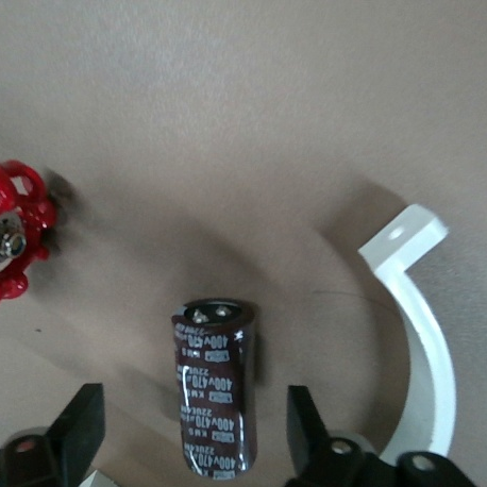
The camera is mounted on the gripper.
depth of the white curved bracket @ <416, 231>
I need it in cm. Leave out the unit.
13.3
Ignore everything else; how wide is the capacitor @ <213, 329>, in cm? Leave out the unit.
2.7
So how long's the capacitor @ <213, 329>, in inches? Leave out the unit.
2.6
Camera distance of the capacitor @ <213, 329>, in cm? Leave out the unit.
14.1
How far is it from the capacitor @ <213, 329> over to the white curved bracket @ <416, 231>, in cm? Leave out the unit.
7.4
